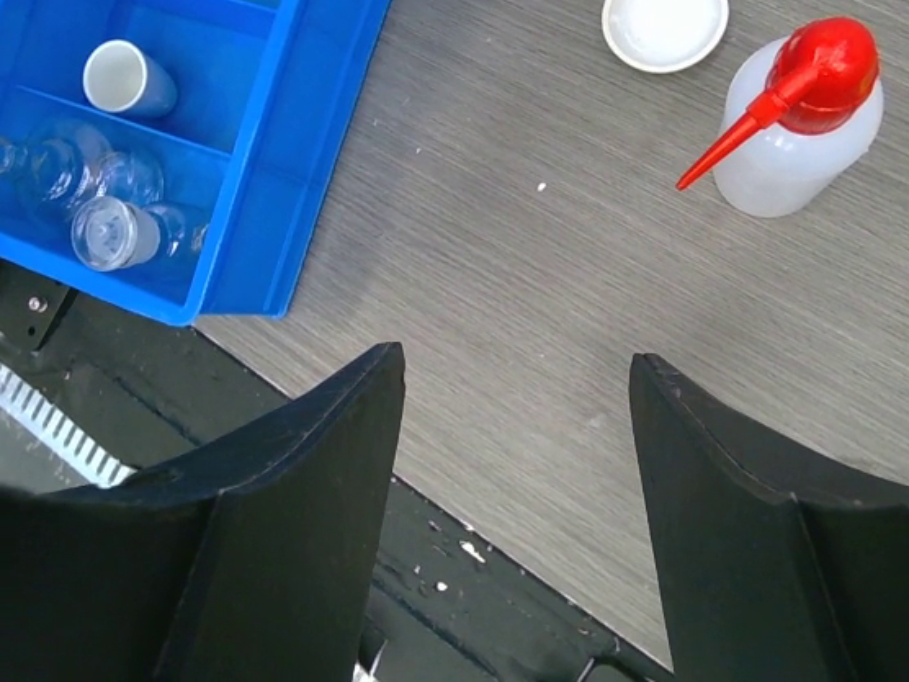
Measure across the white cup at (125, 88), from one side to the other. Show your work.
Physical span ≈ 4.3 cm
Edge pixels: (106, 112), (150, 58)
Span in the image = √((150 − 106)² + (112 − 58)²) = 70 px
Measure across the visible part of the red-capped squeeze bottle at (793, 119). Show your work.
Physical span ≈ 5.6 cm
Edge pixels: (730, 85), (860, 155)
Span in the image = √((860 − 730)² + (155 − 85)²) = 148 px
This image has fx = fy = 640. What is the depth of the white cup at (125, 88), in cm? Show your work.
Distance from the camera = focal length × physical span ÷ span in the image = 640 × 4.3 ÷ 70 = 39.3 cm
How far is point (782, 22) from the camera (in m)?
0.346
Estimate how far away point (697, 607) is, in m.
0.090
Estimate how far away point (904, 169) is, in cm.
32.9
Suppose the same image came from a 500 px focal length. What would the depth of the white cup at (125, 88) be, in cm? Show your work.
Distance from the camera = focal length × physical span ÷ span in the image = 500 × 4.3 ÷ 70 = 30.7 cm
